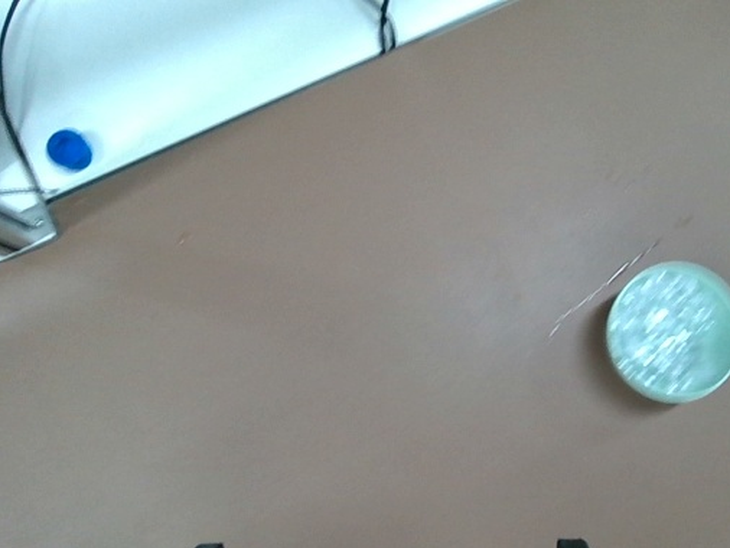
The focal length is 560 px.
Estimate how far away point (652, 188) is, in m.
0.620
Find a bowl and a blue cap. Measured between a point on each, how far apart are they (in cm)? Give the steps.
Bowl: pixel (675, 329), depth: about 57.5 cm
Blue cap: pixel (65, 147), depth: about 59.6 cm
Offset in the image plane: about 67.7 cm
Depth offset = 59.6 - 57.5 = 2.1 cm
Straight-line distance = sqrt(offset in the image plane^2 + depth offset^2) = sqrt(67.7^2 + 2.1^2) = 67.7 cm
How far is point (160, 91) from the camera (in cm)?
61.2
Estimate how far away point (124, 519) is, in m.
0.569
